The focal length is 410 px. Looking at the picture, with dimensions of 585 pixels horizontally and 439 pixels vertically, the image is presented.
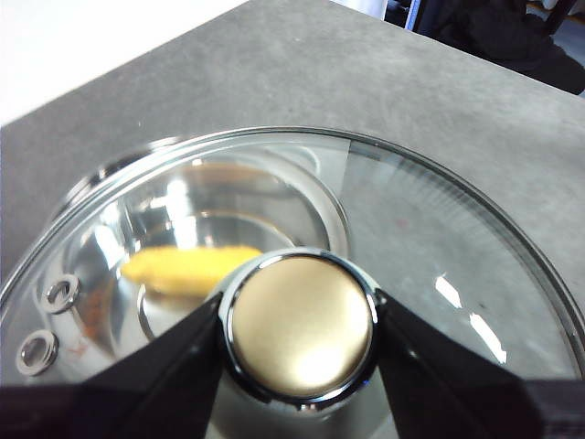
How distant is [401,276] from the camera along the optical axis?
0.43m

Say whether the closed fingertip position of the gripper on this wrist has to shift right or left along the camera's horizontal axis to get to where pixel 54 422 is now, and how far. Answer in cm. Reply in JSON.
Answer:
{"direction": "left", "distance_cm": 3.0}

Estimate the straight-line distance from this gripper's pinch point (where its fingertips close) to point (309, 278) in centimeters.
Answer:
2.5

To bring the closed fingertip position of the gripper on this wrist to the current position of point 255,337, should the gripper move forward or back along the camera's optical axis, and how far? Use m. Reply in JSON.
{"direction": "back", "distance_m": 0.030}

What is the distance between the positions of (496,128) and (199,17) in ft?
1.88

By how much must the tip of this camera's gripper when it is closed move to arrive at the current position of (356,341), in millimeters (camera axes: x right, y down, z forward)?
(14, 3, -30)

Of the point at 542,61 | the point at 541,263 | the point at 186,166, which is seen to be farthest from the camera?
the point at 542,61

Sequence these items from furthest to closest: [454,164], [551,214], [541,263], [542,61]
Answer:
[542,61], [454,164], [551,214], [541,263]

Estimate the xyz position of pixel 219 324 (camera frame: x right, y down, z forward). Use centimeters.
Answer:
(-2.1, 2.8, 11.1)

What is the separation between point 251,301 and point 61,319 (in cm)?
12.3

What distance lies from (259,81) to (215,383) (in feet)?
2.12

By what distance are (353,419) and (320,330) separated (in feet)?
0.17

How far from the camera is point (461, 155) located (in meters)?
0.61

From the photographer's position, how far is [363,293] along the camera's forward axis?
10.9 centimetres

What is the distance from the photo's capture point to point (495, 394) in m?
0.06

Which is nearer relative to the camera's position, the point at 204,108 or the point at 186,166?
the point at 186,166

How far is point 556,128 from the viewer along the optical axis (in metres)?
0.67

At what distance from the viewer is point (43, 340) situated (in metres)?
0.18

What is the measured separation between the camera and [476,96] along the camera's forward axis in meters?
0.71

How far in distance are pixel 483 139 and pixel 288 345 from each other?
2.063 feet

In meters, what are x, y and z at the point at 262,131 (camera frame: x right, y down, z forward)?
(-0.020, -0.049, 0.230)

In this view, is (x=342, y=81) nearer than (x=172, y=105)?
No

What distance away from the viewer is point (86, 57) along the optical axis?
64.1 centimetres

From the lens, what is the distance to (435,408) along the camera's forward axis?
8.3 centimetres

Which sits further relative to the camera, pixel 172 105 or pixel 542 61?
pixel 542 61

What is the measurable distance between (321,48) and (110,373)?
2.565 feet

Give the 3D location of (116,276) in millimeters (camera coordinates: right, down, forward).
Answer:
(-91, 28, 208)
